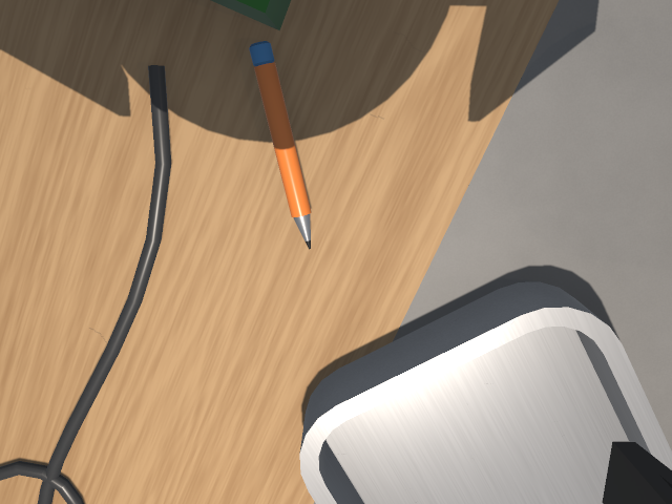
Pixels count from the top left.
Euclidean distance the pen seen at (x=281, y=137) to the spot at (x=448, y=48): 75 millimeters
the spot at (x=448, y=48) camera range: 228 millimeters
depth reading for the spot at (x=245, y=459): 273 millimeters
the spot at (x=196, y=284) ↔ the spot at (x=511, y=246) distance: 139 millimeters
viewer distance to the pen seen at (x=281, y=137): 228 millimeters
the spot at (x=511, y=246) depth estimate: 246 millimeters
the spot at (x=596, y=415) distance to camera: 261 millimeters
